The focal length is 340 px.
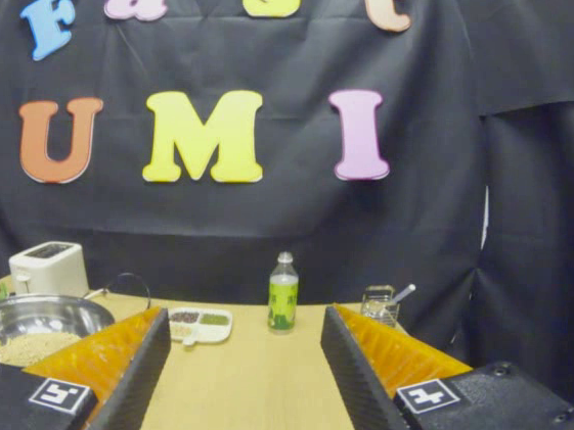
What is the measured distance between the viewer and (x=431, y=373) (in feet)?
0.30

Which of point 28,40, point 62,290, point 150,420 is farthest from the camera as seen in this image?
point 28,40

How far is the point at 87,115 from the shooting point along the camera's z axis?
0.86m

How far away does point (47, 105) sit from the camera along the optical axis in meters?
0.82

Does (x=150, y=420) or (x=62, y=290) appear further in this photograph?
(x=62, y=290)

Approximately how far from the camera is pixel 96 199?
913 millimetres

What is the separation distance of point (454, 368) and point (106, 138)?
1.07 metres

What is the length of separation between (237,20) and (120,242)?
0.93 metres

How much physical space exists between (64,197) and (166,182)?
353 mm

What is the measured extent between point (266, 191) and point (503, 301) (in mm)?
871

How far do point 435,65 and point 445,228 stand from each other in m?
0.64

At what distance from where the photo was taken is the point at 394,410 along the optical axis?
74mm

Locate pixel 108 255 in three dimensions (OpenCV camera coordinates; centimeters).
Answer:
(-56.2, 16.1, 93.9)

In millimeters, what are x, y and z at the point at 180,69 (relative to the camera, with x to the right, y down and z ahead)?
(-330, -525, 917)

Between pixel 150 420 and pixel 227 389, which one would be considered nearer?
pixel 150 420

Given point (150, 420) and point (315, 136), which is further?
point (315, 136)

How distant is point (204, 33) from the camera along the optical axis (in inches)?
35.93

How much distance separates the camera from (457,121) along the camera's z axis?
0.99m

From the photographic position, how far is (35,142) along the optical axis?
0.82m

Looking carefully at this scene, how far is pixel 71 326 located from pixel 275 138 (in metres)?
0.80

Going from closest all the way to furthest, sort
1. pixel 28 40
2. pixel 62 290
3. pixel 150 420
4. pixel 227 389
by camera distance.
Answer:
pixel 150 420
pixel 227 389
pixel 62 290
pixel 28 40

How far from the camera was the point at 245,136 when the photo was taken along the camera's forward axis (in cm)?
97.1

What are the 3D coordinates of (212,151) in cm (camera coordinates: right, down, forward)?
(-22.5, -21.8, 96.5)
